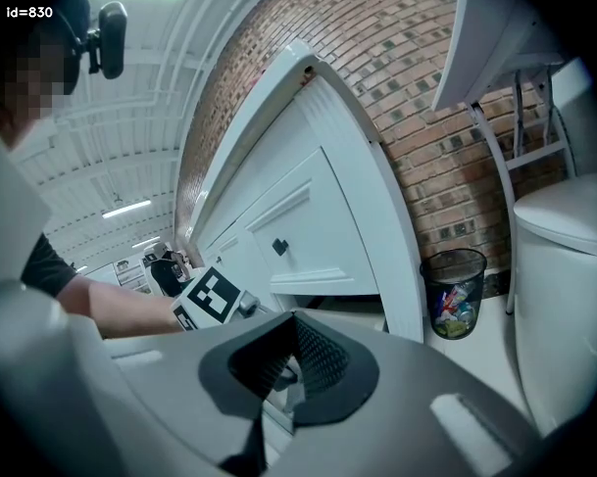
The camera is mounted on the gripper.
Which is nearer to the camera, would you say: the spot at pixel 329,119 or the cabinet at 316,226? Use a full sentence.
Of the spot at pixel 329,119 and the cabinet at 316,226, the shallower in depth is the spot at pixel 329,119.
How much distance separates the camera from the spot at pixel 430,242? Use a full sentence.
The camera sees the spot at pixel 430,242 at a depth of 48.6cm.
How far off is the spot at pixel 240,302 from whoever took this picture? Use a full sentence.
Looking through the camera, the spot at pixel 240,302 is about 17.5cm away.
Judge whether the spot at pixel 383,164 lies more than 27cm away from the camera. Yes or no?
yes
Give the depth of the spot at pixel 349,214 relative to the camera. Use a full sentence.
Looking through the camera, the spot at pixel 349,214 is about 18.8cm away.
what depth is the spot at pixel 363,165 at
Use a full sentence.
Relative to the camera, the spot at pixel 363,165 sits at a depth of 15.5cm.
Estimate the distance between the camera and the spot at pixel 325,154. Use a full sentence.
The spot at pixel 325,154 sits 17.7cm from the camera.
